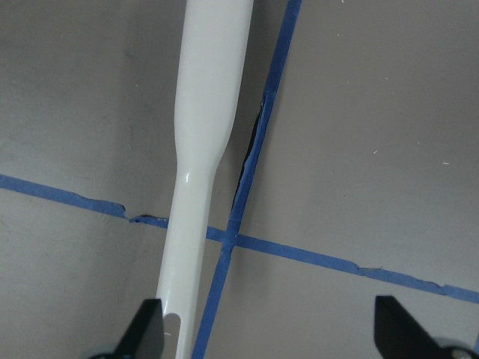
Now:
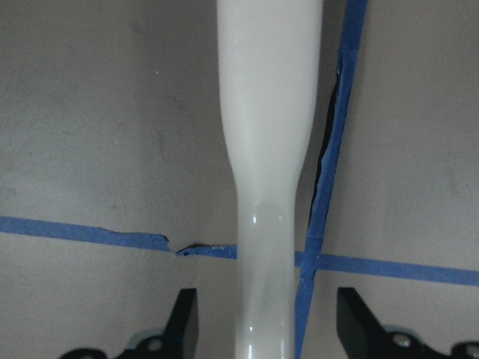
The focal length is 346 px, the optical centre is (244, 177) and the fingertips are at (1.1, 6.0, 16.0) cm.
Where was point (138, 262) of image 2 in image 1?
[99, 224]
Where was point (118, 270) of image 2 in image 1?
[82, 228]
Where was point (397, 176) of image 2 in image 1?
[296, 182]
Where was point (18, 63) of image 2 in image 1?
[36, 63]
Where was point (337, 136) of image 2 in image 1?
[258, 147]
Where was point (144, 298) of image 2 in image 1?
[98, 254]
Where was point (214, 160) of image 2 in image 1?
[168, 153]
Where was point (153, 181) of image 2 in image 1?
[121, 162]
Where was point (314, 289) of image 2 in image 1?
[231, 261]
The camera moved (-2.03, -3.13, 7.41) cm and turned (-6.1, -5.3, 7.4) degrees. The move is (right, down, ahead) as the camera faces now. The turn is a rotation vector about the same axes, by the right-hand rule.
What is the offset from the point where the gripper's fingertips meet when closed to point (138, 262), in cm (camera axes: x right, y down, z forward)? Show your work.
Same point in image 1: (99, 224)
Lens distortion: small
Without the rotation = (99, 224) rotated by (6.1, 5.3, -7.4) degrees = (141, 201)
Parallax in y = 201 − 262 = -61 px
Pixels from centre = 201 − 177 = 24 px
Depth = (focal length × move down − pixels from centre × move ahead) ÷ parallax = (346 × (-3.13) − 24 × 7.41) ÷ (-61) = (-1082.98 − 177.84) ÷ (-61) = -1260.82 ÷ (-61) = 20.7 cm
Right of the camera = (x − centre x) × depth ÷ focal length = (138 − 244) × 20.7 ÷ 346 = -6.3 cm
Down from the camera = (y − centre y) × depth ÷ focal length = (262 − 177) × 20.7 ÷ 346 = 5.1 cm
From the fingertips = (right, down, depth) − fingertips = (-6.3, 5.1, 20.7) − (1.1, 6.0, 16.0) = (-7.4, -0.9, 4.7) cm
Would the fingertips close on that exact spot? no
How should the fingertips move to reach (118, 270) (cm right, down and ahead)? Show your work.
Same point in image 1: (82, 228)
Lens distortion: small
Without the rotation = (82, 228) rotated by (6.1, 5.3, -7.4) degrees = (126, 207)
Parallax in y = 207 − 270 = -63 px
Pixels from centre = 207 − 177 = 30 px
Depth = (focal length × move down − pixels from centre × move ahead) ÷ parallax = (346 × (-3.13) − 30 × 7.41) ÷ (-63) = (-1082.98 − 222.3) ÷ (-63) = -1305.28 ÷ (-63) = 20.7 cm
Right of the camera = (x − centre x) × depth ÷ focal length = (118 − 244) × 20.7 ÷ 346 = -7.5 cm
Down from the camera = (y − centre y) × depth ÷ focal length = (270 − 177) × 20.7 ÷ 346 = 5.6 cm
From the fingertips = (right, down, depth) − fingertips = (-7.5, 5.6, 20.7) − (1.1, 6.0, 16.0) = (-8.6, -0.4, 4.7) cm
Would the fingertips close on that exact spot? no
